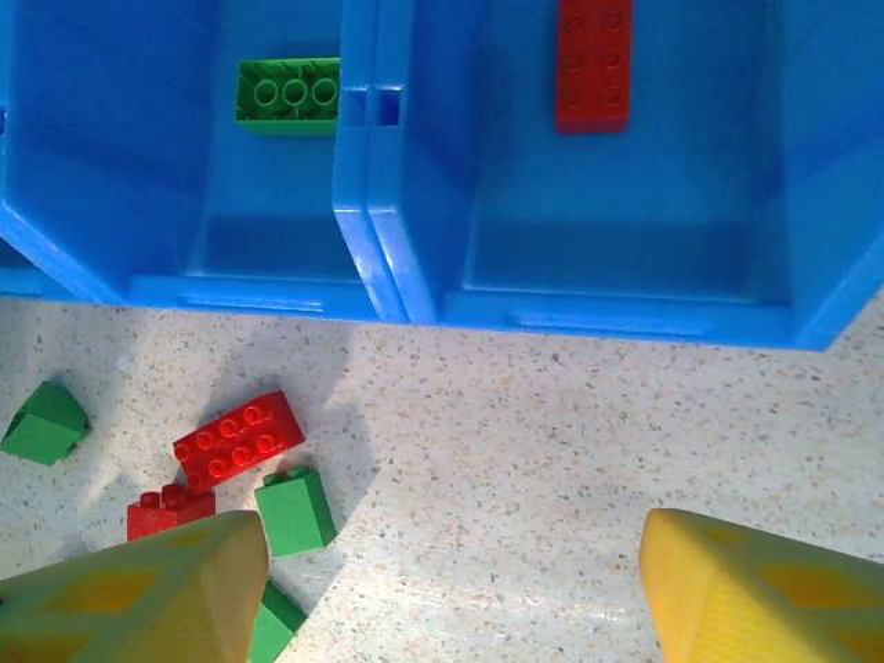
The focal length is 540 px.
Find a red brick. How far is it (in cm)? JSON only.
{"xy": [594, 62], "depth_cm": 23.3}
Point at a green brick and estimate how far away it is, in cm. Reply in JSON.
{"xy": [287, 90], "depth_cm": 26.8}
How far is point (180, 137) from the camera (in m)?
0.283
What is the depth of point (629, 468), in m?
0.256
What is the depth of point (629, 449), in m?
0.256
